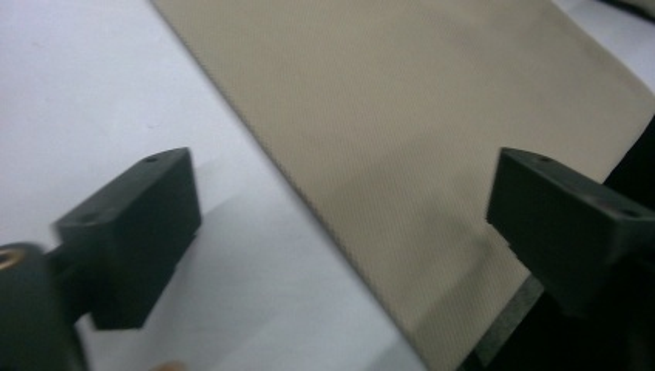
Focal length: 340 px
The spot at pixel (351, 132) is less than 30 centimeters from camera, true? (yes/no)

Yes

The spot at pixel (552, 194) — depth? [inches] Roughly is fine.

3 inches.

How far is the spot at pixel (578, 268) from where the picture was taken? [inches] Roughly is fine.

Close to 3 inches.

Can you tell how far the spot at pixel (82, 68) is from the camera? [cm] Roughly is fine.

Close to 12 centimeters.

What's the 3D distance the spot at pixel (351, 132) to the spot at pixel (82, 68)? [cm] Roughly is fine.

I get 10 centimeters.

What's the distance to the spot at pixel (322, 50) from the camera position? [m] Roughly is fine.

About 0.14 meters.

